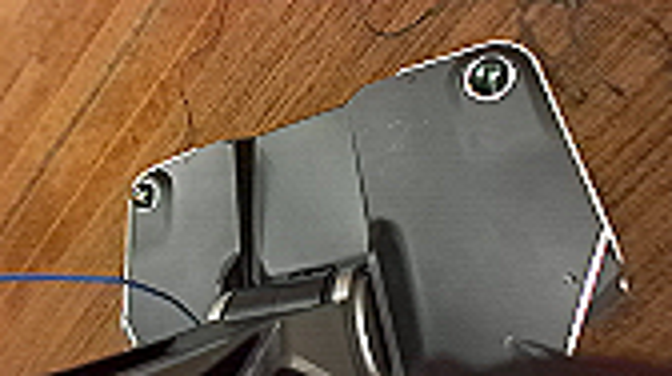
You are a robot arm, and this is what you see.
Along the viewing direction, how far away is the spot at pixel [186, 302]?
20.5in
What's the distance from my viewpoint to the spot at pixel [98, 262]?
39.2in
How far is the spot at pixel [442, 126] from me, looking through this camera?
17.0in
